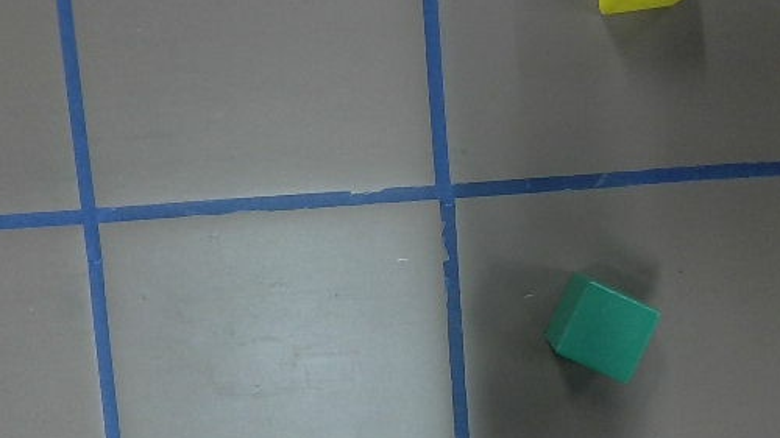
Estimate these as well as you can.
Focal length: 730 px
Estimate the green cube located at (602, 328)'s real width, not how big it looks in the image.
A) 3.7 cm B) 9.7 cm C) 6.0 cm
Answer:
C
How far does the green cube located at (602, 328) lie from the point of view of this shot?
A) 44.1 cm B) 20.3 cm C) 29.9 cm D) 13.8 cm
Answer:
A
